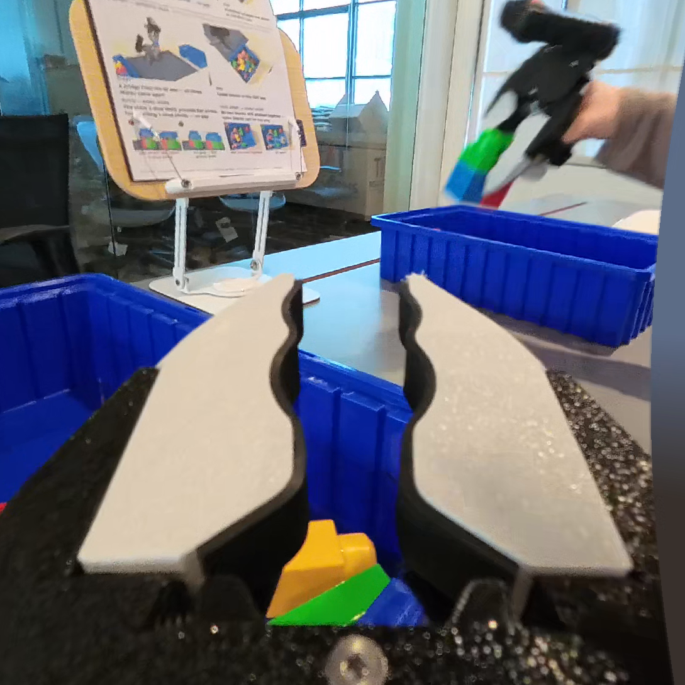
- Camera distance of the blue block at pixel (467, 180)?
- 53.6 cm.
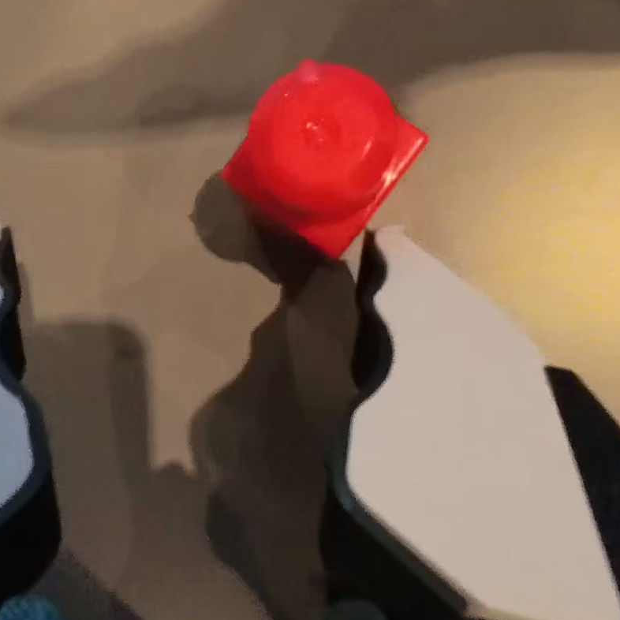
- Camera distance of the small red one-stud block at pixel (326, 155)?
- 11.2 cm.
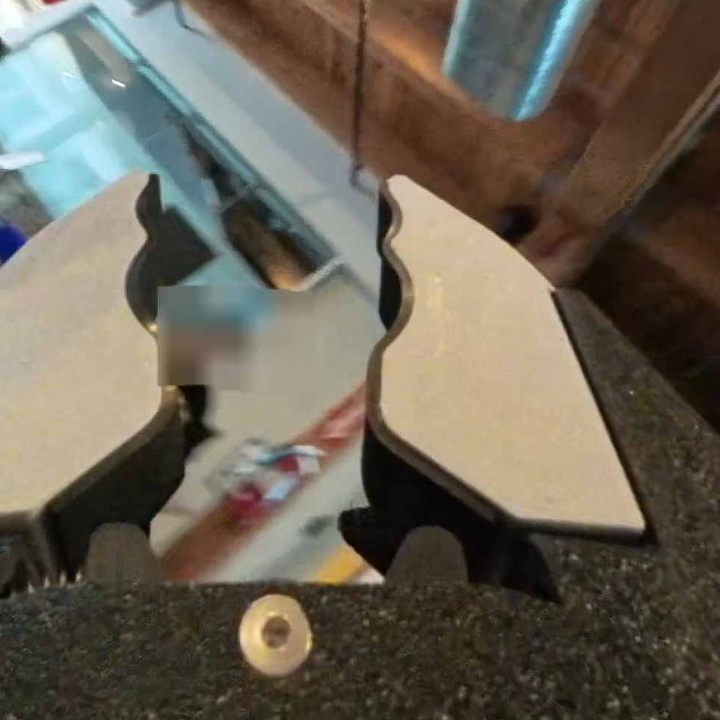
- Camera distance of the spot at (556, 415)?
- 7.9 cm.
